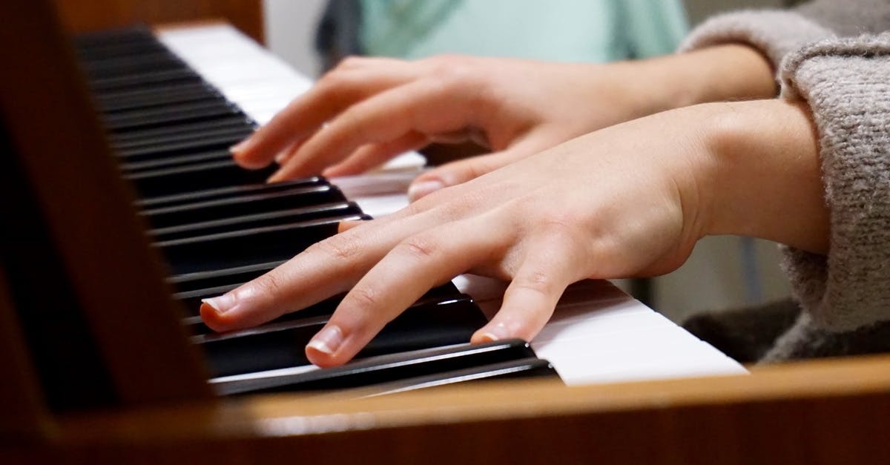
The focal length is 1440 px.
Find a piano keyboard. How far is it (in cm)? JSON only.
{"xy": [575, 323], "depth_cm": 48.4}
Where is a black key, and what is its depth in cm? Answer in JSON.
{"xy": [383, 368], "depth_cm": 44.0}
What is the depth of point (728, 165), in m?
0.543
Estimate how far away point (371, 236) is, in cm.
51.3
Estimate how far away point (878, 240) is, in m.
0.515
